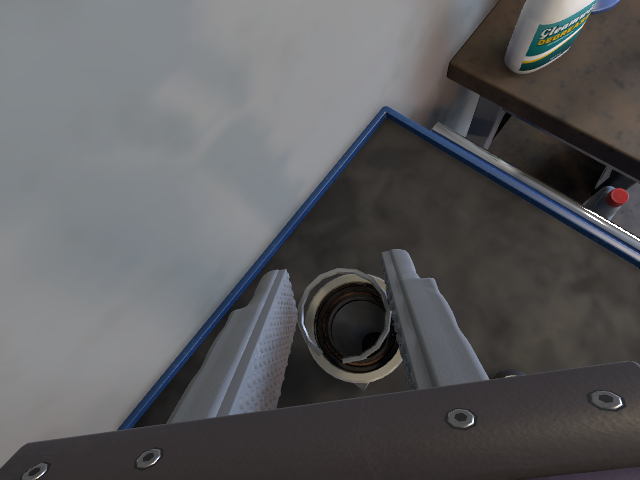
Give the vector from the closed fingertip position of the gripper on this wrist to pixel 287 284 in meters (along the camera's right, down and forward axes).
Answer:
(-0.022, -0.001, -0.007)

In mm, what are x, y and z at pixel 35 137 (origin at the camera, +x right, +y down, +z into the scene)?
(-140, -50, 205)

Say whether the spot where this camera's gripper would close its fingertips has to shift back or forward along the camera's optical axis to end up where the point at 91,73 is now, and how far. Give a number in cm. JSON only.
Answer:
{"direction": "forward", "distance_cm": 2.4}

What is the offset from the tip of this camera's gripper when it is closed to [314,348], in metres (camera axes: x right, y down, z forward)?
(-0.010, 0.027, -0.002)

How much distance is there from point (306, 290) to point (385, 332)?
40 millimetres

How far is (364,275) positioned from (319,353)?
0.129 feet

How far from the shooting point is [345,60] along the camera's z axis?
399 mm

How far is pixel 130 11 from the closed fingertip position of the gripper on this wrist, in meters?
0.17

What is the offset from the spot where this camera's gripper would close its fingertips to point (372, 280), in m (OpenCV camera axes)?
(0.015, -0.002, 0.002)

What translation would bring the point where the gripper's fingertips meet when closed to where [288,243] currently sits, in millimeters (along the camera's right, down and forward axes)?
(-47, -16, 333)

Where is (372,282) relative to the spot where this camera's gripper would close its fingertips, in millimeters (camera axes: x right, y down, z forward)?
(15, -1, 2)

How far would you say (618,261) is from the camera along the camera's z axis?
0.45m

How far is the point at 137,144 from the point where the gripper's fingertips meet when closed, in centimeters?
16.2

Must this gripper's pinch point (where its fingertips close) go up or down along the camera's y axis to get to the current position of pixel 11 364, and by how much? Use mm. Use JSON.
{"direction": "down", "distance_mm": 65}

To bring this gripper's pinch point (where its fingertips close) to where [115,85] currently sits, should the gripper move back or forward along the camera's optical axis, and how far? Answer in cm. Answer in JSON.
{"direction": "forward", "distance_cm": 3.9}

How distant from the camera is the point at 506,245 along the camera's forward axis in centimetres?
47.5

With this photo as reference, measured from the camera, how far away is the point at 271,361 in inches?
5.28

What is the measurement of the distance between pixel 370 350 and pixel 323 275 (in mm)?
39

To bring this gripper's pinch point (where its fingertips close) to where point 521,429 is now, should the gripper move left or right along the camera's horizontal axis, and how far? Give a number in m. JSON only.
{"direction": "right", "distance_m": 0.020}

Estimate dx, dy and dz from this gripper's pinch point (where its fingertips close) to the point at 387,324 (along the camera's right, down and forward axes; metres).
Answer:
(0.021, 0.016, -0.004)
